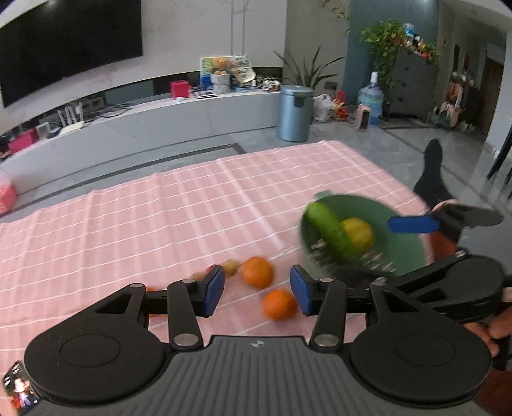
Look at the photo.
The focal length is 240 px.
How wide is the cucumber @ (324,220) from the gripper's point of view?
2.9 cm
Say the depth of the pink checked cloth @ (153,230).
40.3 cm
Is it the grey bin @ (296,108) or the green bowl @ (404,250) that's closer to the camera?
The green bowl
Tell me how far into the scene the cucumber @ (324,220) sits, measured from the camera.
31.0 cm
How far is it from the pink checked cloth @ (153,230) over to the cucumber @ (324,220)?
29.2 cm
